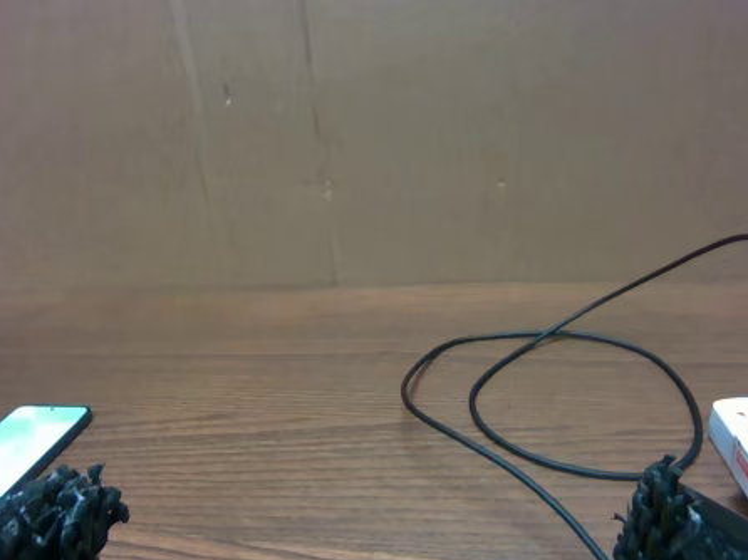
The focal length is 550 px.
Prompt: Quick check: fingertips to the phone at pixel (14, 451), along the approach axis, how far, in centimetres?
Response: 25.1 cm

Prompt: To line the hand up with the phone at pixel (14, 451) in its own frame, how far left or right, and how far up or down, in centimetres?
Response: left by 27.1 cm, down by 20.4 cm

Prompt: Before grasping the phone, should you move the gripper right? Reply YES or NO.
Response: NO

